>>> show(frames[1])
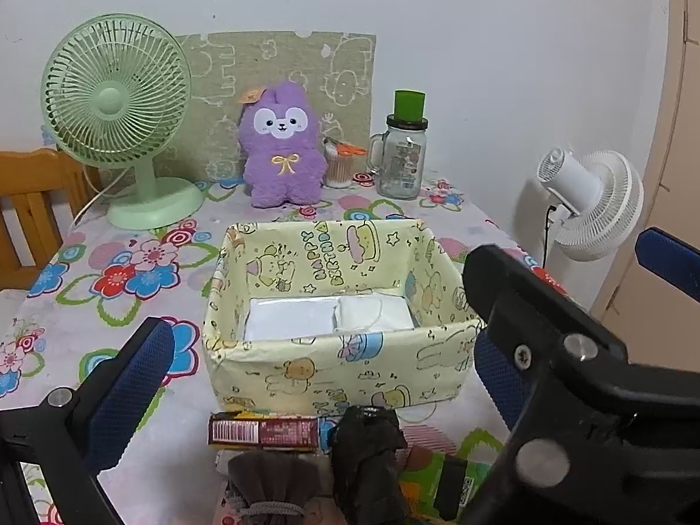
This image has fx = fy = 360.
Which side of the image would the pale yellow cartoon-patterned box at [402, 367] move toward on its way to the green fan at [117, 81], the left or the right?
left
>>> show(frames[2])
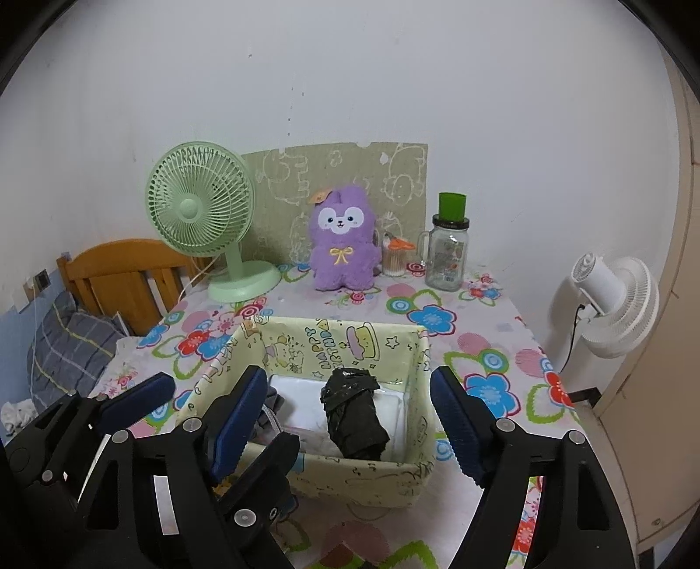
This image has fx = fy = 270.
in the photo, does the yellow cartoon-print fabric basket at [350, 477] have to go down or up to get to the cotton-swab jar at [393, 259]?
up
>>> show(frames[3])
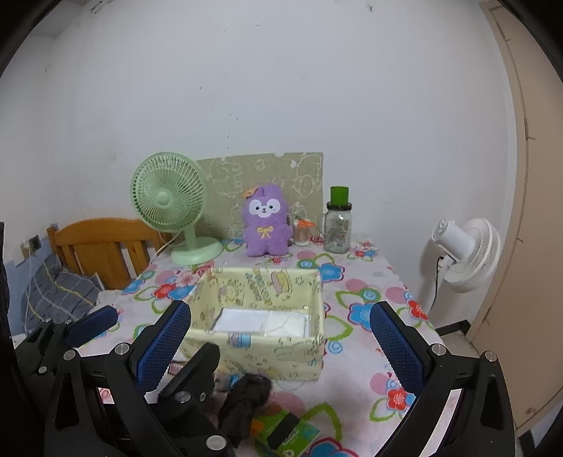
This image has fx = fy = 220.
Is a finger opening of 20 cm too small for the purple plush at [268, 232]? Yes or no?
no
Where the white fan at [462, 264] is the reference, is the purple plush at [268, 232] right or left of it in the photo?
left
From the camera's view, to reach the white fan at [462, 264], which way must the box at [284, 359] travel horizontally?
right
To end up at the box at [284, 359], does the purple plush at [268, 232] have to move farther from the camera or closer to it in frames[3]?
closer
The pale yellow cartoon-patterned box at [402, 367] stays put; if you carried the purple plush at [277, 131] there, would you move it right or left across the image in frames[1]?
right
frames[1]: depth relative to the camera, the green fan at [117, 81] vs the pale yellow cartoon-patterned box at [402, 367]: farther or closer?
farther
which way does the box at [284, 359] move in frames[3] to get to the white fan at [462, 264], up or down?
up
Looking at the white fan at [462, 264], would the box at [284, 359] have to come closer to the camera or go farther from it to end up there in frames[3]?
farther
